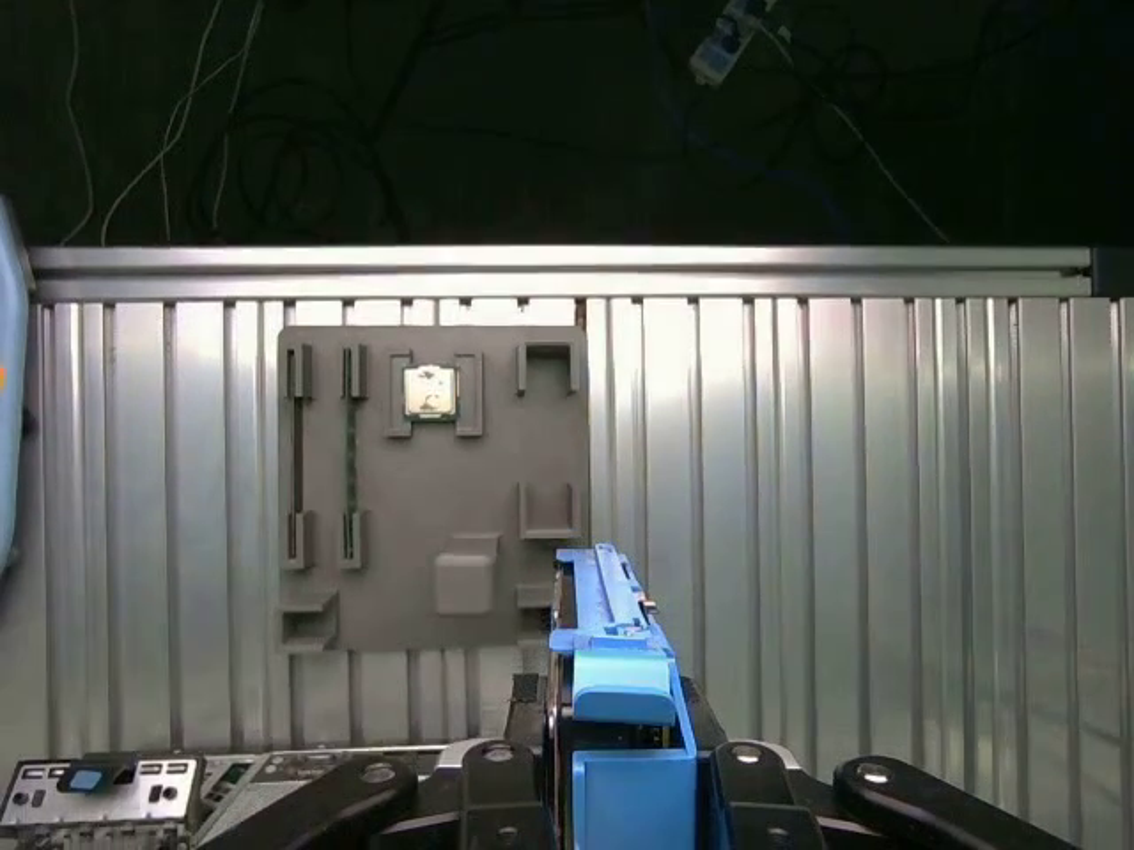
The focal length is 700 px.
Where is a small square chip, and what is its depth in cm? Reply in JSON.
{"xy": [429, 392], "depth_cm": 46.0}
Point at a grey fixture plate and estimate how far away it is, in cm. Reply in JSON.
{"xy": [434, 487], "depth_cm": 47.0}
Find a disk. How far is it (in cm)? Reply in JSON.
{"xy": [612, 664], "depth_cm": 12.4}
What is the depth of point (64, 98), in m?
1.269
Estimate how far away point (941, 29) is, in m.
1.354
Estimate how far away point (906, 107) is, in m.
1.355
